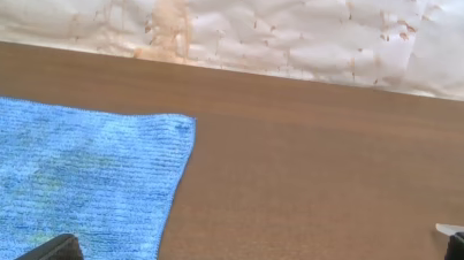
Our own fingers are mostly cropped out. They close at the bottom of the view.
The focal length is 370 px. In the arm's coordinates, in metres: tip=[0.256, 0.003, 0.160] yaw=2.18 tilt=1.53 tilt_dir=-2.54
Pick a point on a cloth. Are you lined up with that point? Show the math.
Cloth: at (21, 170)
Spot straight below the gripper: below the picture
Gap right in the picture ≈ -0.208 m
Gap up in the picture ≈ 0.198 m
Picture right, in the arm's axes = (cos(yaw), sin(yaw)) = (cos(2.18), sin(2.18)) = (-0.572, 0.820)
Picture up, in the arm's axes = (-sin(yaw), cos(yaw)) = (-0.820, -0.572)
Move = gap right × picture right + gap up × picture up = -0.208 × (-0.572, 0.820) + 0.198 × (-0.820, -0.572) = (-0.043, -0.284) m
Goal = tip + move = (0.256, 0.003) + (-0.043, -0.284) = (0.213, -0.281) m
Length of the move = √((-0.043)² + (-0.284)²) = 0.287 m
Lined up (within 0.02 m)? 0.287 ≥ 0.02, so no
